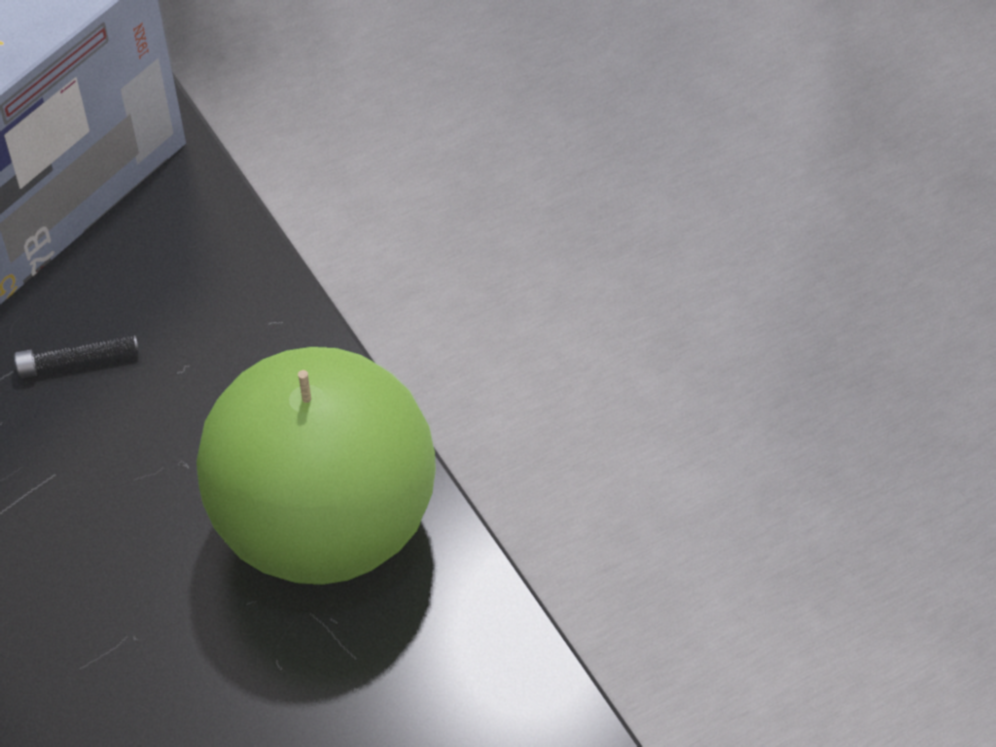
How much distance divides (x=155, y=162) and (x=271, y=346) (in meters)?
0.083

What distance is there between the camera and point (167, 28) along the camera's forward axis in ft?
6.363

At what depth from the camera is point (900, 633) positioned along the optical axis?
1524mm

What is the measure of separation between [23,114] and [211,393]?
0.313ft

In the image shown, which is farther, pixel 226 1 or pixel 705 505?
pixel 226 1

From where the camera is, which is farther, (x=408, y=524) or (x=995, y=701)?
(x=995, y=701)

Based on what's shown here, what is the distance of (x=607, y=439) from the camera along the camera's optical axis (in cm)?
163.8

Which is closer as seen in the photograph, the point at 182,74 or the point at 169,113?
the point at 169,113

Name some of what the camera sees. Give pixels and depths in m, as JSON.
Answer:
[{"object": "bolt", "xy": [71, 355], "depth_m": 0.608}]

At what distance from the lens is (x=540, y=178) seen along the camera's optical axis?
1.812 m

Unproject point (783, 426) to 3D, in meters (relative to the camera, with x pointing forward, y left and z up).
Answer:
(1.642, -0.224, -0.042)

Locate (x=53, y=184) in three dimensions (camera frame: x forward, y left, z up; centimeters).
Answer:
(62.0, 13.2, 5.6)

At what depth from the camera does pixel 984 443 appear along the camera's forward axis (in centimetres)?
162.8

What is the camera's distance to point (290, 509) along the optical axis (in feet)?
1.717

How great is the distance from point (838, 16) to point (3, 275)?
1.421 meters

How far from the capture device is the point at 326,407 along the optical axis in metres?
0.529

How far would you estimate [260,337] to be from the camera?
618mm

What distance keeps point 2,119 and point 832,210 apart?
1.270m
